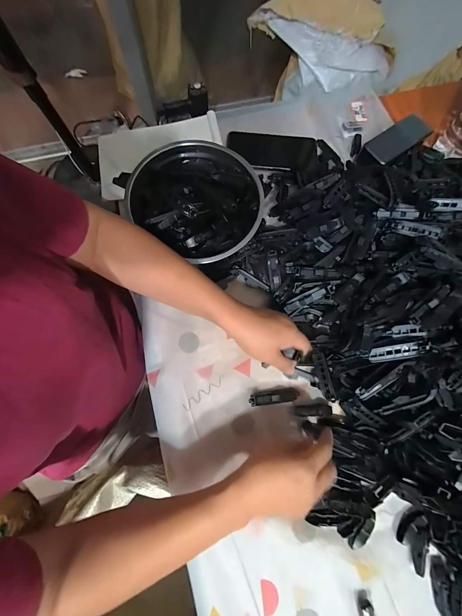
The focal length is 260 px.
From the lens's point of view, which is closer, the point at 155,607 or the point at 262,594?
the point at 262,594

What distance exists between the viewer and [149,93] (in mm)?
992

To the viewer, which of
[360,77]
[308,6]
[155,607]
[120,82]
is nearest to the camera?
[155,607]

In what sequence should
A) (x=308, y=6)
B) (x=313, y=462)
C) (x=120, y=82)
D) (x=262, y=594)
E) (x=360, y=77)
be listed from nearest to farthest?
1. (x=313, y=462)
2. (x=262, y=594)
3. (x=308, y=6)
4. (x=360, y=77)
5. (x=120, y=82)

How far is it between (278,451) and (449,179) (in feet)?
1.591

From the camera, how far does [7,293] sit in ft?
0.652

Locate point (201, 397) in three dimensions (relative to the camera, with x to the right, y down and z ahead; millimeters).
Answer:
(-43, 132, 376)

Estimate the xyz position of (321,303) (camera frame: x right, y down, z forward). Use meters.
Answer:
(0.137, -0.006, 0.385)

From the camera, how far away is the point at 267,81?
1208 mm

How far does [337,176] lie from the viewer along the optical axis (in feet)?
1.363

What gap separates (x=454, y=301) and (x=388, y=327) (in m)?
0.079

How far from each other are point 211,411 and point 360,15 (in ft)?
3.907

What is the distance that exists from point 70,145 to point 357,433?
1.129 metres

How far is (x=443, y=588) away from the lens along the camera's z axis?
0.320 meters

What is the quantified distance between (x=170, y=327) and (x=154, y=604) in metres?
0.490

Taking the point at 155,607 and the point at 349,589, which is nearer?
the point at 349,589

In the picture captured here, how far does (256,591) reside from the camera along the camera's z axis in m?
0.317

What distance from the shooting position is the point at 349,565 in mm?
324

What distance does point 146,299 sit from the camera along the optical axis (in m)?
0.383

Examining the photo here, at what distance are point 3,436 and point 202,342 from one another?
0.243 metres

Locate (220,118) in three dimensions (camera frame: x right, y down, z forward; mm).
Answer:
(-20, -358, 484)

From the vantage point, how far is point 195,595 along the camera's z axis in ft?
1.039

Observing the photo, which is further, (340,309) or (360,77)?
(360,77)
